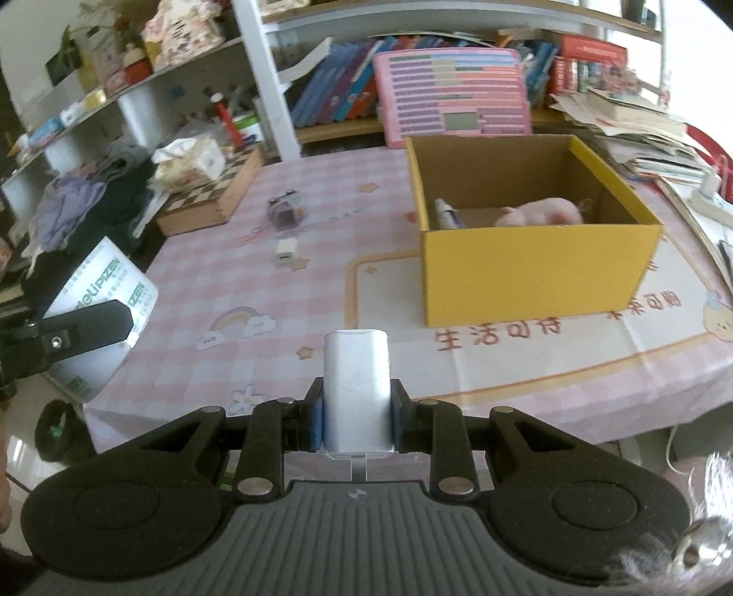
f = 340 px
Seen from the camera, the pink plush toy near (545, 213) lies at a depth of 32 cm.
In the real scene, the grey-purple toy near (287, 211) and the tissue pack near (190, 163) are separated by 24 cm, point to point.
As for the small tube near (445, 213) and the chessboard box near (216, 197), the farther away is the chessboard box.
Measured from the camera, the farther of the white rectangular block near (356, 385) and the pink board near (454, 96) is the pink board.
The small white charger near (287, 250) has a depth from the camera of 43 cm.
